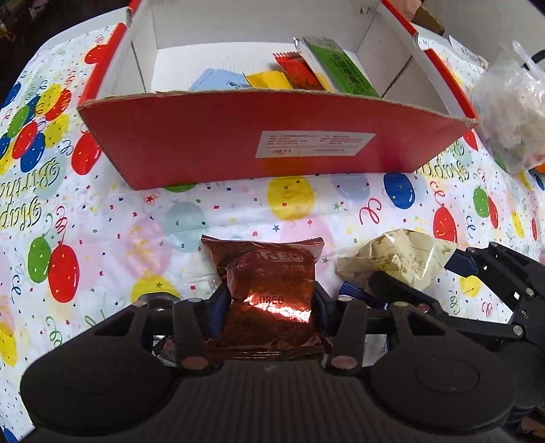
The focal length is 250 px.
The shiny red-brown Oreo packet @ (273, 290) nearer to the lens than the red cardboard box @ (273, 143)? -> yes
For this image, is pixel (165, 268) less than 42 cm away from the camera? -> yes
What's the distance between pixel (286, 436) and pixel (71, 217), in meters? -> The distance is about 0.233 m.
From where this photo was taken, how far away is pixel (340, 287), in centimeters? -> Close to 19.8 cm.
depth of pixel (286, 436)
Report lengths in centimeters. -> The camera is 3.7 cm from pixel (286, 436).
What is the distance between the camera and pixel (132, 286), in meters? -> Pixel (132, 286) sits about 0.172 m away.
